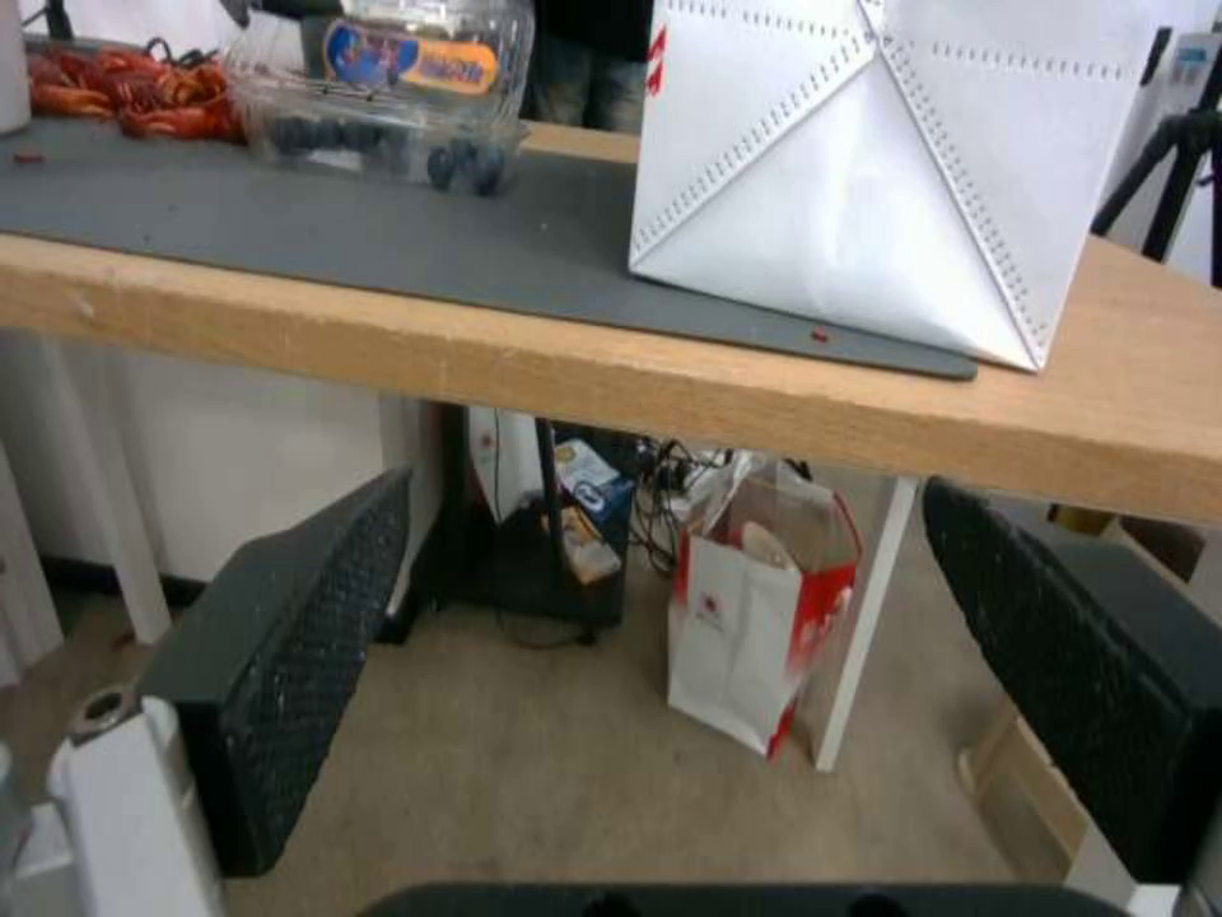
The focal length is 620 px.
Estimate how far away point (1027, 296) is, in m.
0.278
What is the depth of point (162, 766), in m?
0.061
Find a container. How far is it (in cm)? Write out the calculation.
Location: (396, 87)
Edges: (233, 97), (521, 97)
Size in pixels = 521 - 233 = 288 px
Actual size ~ 20.5 cm
Distance = focal length * actual size / size in pixels = 620 * 20.5 / 288 = 44.1 cm
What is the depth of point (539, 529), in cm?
141.5
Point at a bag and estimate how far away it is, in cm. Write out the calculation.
Location: (885, 167)
Edges: (642, 141), (1103, 186)
Size in pixels = sqrt((1103 - 642)**2 + (186 - 141)**2) = 463 px
Actual size ~ 19.9 cm
Distance = focal length * actual size / size in pixels = 620 * 19.9 / 463 = 26.6 cm
